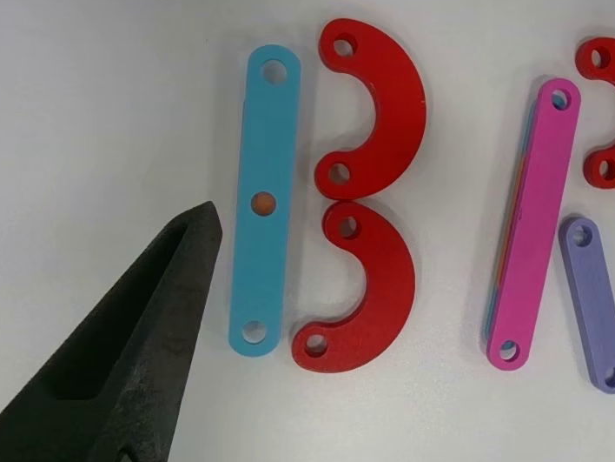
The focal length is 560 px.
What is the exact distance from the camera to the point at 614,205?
24.9 centimetres

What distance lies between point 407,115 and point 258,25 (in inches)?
2.72

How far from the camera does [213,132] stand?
0.758ft

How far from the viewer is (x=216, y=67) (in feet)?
0.754

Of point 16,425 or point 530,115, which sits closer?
point 16,425

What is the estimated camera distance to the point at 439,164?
0.786 ft

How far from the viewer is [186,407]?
235 mm

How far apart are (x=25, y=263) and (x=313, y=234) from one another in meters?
0.108

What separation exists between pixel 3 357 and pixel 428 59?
0.205 meters

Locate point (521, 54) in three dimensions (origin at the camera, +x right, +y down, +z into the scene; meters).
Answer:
(0.096, -0.079, 0.240)

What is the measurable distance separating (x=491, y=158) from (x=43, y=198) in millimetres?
181

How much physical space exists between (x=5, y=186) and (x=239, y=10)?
0.360 ft

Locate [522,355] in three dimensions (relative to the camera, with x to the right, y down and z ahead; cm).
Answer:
(9.6, 5.5, 23.7)

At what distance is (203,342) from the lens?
235mm

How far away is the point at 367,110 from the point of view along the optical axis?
235mm

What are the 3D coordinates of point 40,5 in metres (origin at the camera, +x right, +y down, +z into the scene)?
(-0.096, -0.082, 0.224)

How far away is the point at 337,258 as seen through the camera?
23.8 cm

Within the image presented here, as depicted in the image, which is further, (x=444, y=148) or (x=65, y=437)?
(x=444, y=148)

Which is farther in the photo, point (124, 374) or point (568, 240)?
point (568, 240)

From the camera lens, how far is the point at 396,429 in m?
0.245

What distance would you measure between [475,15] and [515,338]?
14.3cm
